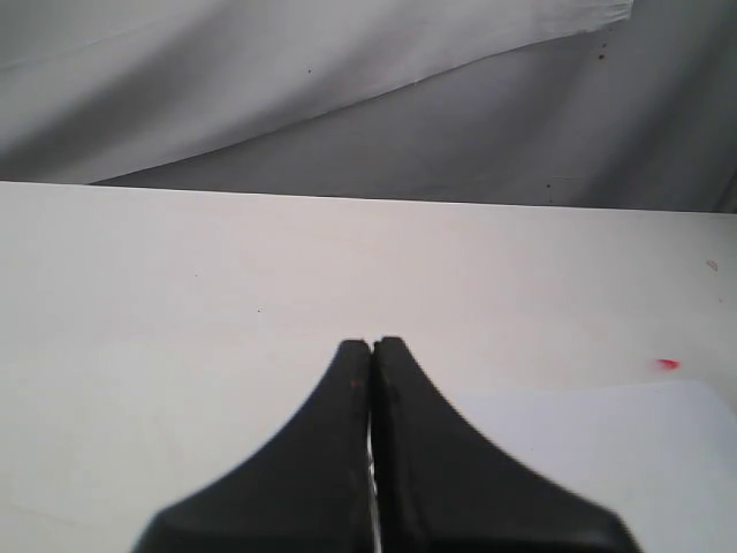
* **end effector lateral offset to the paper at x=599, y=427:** Right 18 centimeters
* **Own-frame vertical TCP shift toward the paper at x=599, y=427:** Down
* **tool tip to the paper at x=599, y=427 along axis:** 27 centimeters
